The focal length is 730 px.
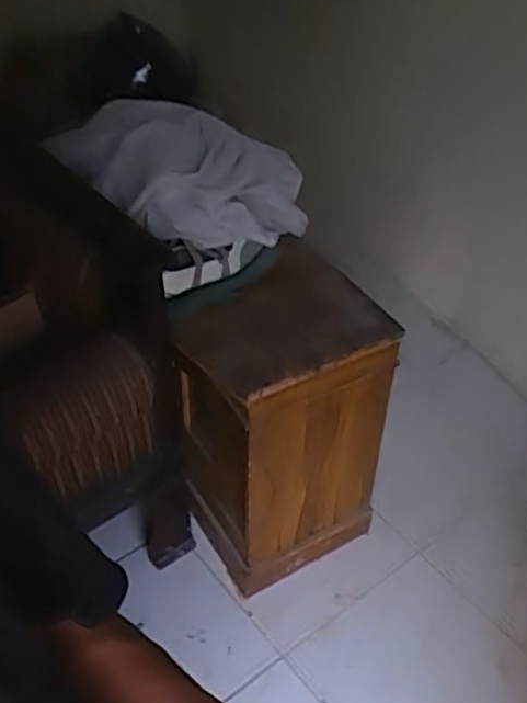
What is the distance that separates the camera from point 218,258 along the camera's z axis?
4.159ft

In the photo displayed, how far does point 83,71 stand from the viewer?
1729 millimetres

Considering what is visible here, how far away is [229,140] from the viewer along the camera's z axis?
1333 mm

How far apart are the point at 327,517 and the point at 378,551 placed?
185 mm

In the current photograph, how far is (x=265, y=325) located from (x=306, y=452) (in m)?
0.249

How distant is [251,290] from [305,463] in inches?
13.05

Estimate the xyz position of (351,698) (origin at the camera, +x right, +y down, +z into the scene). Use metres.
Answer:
(0.173, 0.682, 1.378)

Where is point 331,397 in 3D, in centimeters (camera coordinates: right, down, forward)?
(11.8, 8.1, 125.6)

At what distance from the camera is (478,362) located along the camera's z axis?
1974mm

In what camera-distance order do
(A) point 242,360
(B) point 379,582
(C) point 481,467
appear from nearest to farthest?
(A) point 242,360 → (B) point 379,582 → (C) point 481,467

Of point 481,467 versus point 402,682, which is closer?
point 402,682

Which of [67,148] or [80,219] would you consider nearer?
[80,219]

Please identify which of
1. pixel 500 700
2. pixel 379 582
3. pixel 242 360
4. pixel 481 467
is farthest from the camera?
pixel 481 467

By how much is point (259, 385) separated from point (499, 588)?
30.49 inches

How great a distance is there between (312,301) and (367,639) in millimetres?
721

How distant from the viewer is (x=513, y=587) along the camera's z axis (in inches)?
59.76

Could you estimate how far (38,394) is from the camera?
136.9 centimetres

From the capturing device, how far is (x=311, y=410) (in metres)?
1.239

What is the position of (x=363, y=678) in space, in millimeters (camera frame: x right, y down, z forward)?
(200, 656, 1408)

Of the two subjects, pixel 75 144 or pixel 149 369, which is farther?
pixel 75 144

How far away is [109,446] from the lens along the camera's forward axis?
4.262 ft

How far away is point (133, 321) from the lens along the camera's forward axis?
1.234m

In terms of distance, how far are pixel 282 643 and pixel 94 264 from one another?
818 mm
